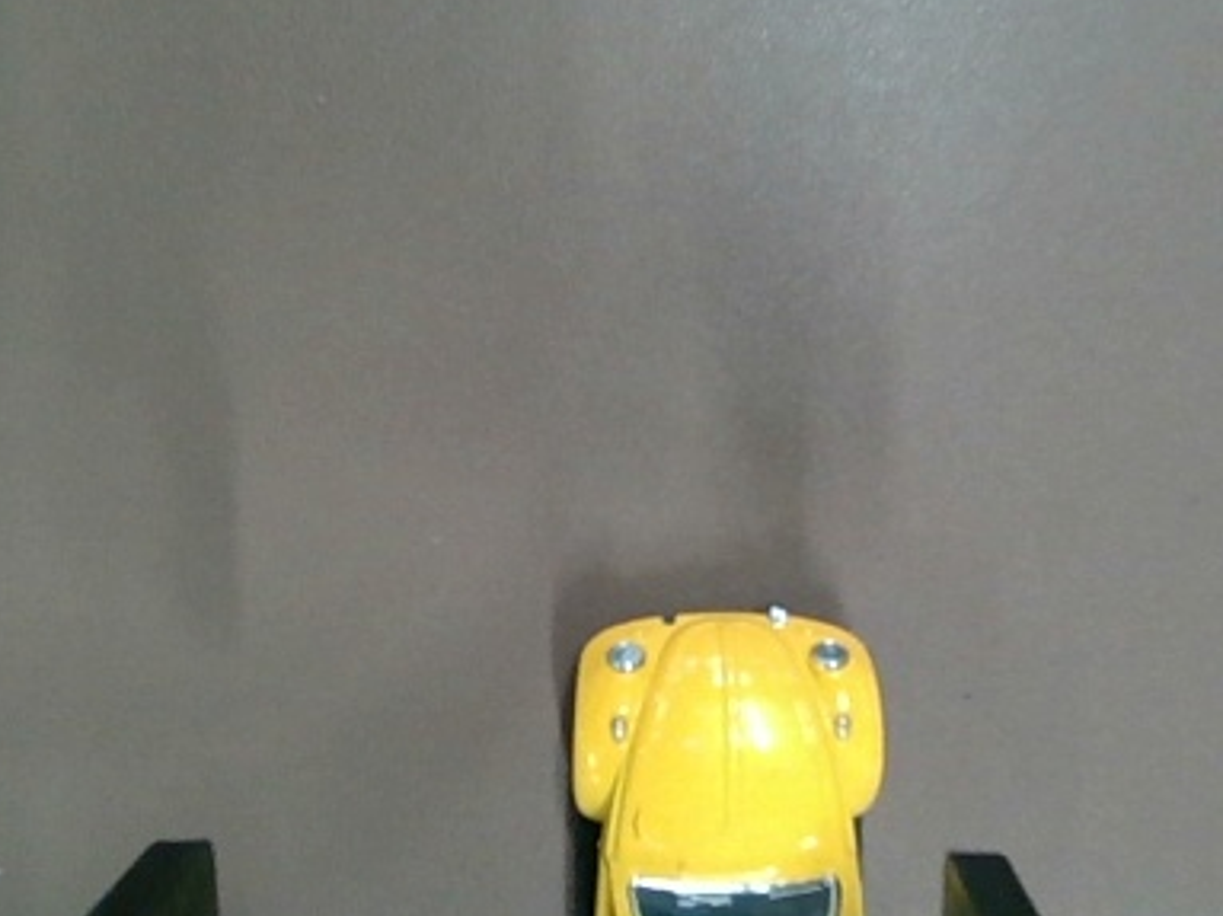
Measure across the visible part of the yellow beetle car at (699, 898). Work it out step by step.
Physical size ≈ 3.7 cm
Edge pixels: (598, 898), (860, 898)
Size in the image = 860 − 598 = 262 px
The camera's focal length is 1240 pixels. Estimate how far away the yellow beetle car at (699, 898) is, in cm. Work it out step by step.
Depth = focal length × physical size ÷ size in the image = 1240 × 3.7 ÷ 262 = 17.5 cm
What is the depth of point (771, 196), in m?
0.20
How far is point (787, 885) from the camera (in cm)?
16.9
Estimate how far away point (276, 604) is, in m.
0.20
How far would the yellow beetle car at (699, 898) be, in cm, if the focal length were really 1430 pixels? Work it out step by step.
Depth = focal length × physical size ÷ size in the image = 1430 × 3.7 ÷ 262 = 20.2 cm
